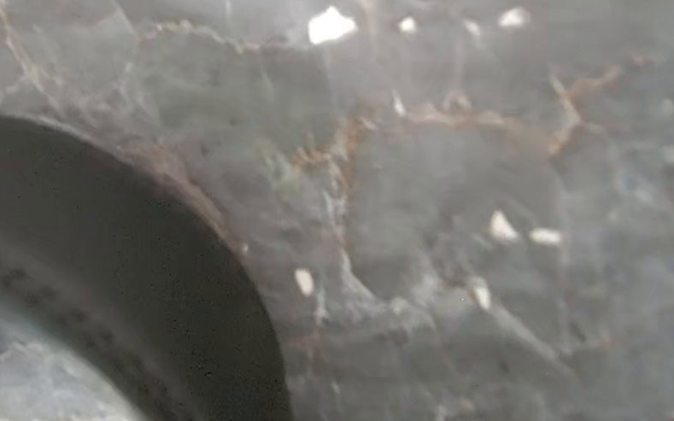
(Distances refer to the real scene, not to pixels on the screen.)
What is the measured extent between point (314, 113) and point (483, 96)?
0.025m

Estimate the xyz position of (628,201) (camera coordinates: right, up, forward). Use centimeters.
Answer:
(3.9, 0.2, 8.2)

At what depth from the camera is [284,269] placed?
97 mm

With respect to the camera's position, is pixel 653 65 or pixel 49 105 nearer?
pixel 653 65

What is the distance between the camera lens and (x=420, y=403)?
0.313 feet

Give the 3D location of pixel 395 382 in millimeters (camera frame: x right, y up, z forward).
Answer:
(8, -25, 96)

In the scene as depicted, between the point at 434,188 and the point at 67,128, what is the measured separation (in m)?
0.067

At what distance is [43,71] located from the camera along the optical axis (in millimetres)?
101

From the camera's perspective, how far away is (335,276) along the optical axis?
0.310 feet

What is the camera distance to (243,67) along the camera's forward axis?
9.1 centimetres

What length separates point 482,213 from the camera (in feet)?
0.285

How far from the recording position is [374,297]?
0.307 feet

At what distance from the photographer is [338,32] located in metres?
0.086

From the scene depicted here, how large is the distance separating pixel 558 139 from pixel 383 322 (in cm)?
3.6

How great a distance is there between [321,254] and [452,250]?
2.0 cm

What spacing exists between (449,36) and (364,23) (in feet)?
0.041

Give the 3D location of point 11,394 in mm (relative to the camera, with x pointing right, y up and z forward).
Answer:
(-68, -35, 118)

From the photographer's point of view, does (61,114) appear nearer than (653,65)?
No

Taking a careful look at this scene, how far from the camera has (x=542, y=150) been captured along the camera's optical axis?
83 millimetres

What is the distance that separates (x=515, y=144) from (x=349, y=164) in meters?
0.024
